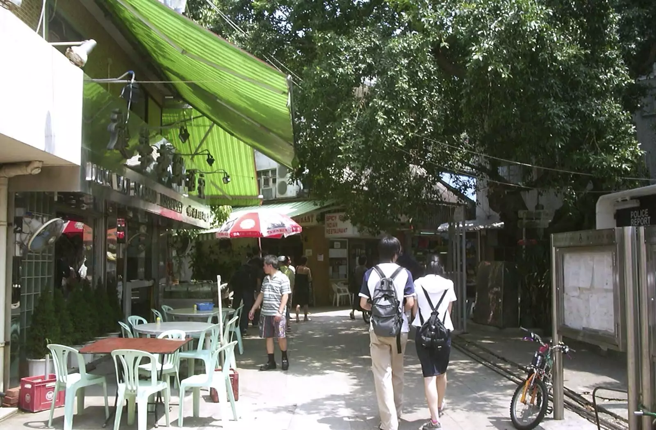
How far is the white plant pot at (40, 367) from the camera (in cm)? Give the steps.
Edges: (27, 367), (53, 367)
Actual size ≈ 29.4 cm
Size in the image = 53 − 27 = 26 px
Focal length ≈ 600 px
Depth = focal length × actual size ÷ size in the image = 600 × 29.4 ÷ 26 = 678.5 cm
